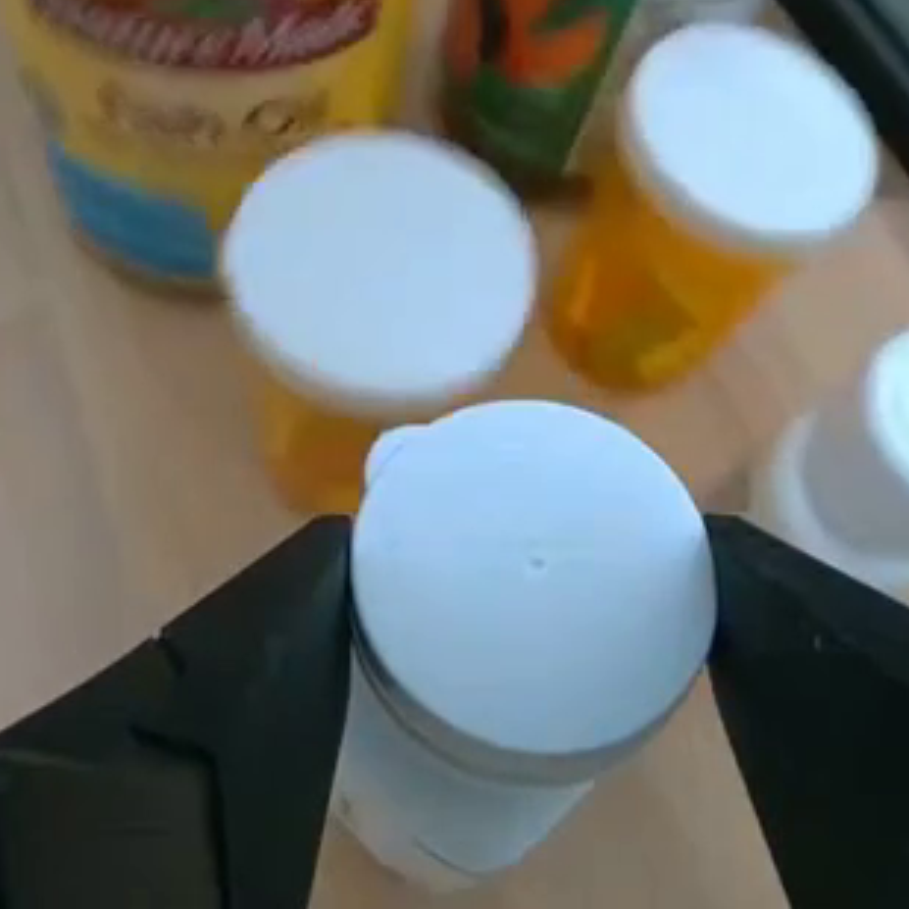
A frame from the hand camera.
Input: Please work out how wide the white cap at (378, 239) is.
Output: Maybe 1.7 inches.
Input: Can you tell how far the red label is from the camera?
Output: The camera is 5.3 inches from the red label.
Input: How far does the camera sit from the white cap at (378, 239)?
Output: That's 5.4 inches.
